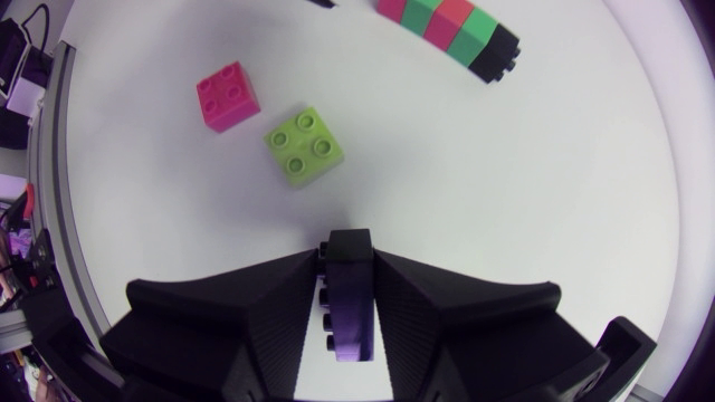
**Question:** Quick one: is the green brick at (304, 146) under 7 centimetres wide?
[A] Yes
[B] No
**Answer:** [A]

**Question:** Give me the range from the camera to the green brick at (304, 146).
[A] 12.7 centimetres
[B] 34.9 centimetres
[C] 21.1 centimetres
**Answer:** [A]

